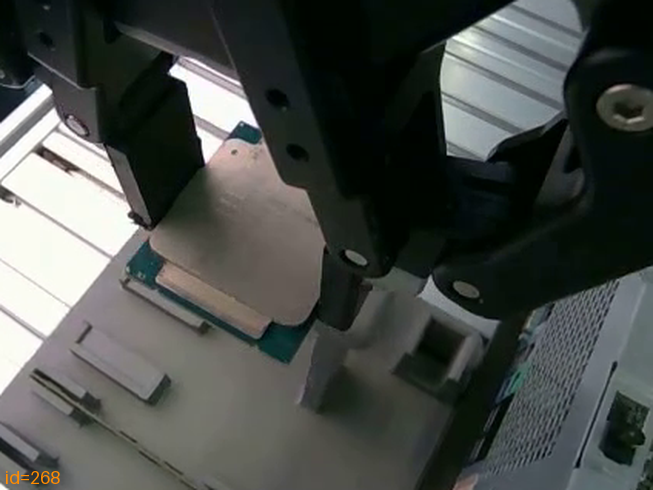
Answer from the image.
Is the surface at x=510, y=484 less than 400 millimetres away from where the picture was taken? yes
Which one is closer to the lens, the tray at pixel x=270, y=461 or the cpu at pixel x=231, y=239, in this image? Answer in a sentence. Comparing the tray at pixel x=270, y=461 and the cpu at pixel x=231, y=239, the smaller distance from the camera belongs to the cpu.
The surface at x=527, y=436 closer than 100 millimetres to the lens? no
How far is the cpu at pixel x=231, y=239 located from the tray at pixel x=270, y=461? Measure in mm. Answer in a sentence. A string stretched from the cpu at pixel x=231, y=239 to the tray at pixel x=270, y=461 would measure 215 millimetres.
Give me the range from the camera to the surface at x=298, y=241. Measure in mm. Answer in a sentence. The depth of the surface at x=298, y=241 is 142 millimetres.
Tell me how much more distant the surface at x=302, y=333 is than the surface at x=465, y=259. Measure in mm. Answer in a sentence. From the viewpoint, the surface at x=302, y=333 is farther than the surface at x=465, y=259 by approximately 35 millimetres.
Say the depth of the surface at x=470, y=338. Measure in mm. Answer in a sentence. The camera is separated from the surface at x=470, y=338 by 323 millimetres.
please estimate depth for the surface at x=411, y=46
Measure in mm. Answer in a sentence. From the viewpoint of this photo, the surface at x=411, y=46 is 73 millimetres away.
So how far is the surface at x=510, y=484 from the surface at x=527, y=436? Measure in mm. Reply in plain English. Straight-line distance, the surface at x=510, y=484 to the surface at x=527, y=436: 23 millimetres.
